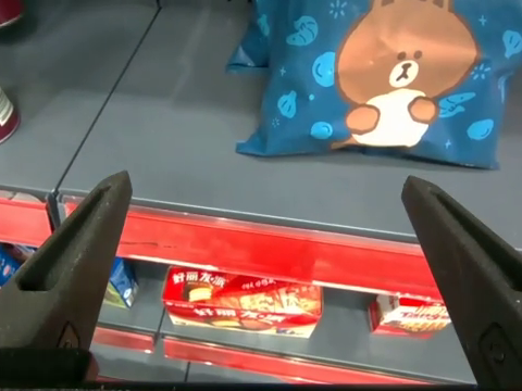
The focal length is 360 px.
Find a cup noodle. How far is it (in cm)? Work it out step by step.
Position in the image: (213, 299)
Edge pixels: (163, 293), (321, 314)
Span in the image = sqrt((321 - 163)^2 + (314 - 293)^2) = 159 px
Actual span ≈ 23.6 cm
Depth = focal length * actual span / span in the image = 360 * 23.6 / 159 = 53.4 cm
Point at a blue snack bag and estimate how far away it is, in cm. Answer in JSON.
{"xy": [249, 59], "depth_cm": 34.8}
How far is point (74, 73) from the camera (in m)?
0.356
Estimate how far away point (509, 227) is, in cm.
25.4
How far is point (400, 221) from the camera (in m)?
0.255
